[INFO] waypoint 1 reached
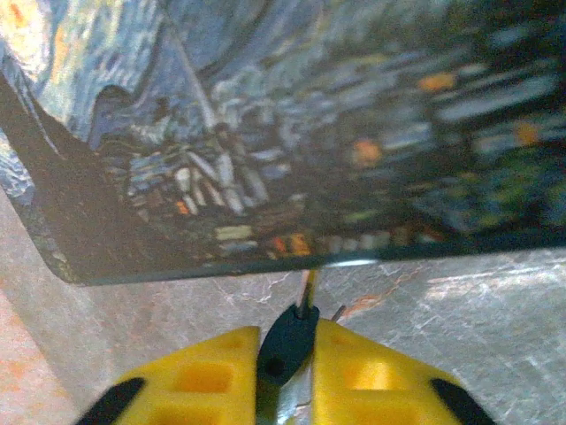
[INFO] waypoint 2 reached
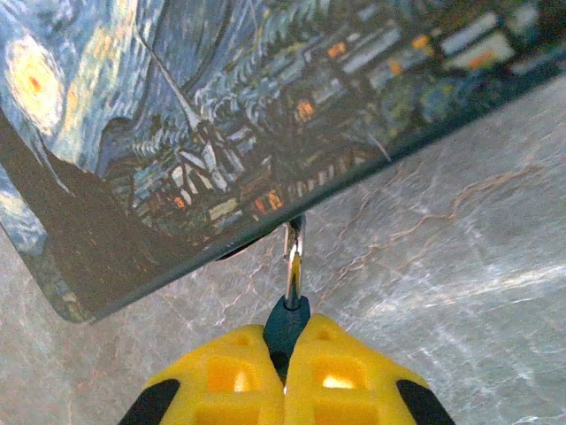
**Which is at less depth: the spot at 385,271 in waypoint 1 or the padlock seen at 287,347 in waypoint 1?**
the padlock seen at 287,347 in waypoint 1

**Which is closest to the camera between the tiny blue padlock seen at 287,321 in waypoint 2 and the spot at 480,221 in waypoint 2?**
The tiny blue padlock seen at 287,321 in waypoint 2 is closest.

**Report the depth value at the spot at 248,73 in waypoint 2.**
Somewhere near 6.0 centimetres.

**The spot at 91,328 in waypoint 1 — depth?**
Around 34.2 centimetres.

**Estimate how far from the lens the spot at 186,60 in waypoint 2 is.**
Depth: 6.5 centimetres.

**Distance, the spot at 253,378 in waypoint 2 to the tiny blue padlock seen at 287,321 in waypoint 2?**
My estimate is 2.3 centimetres.

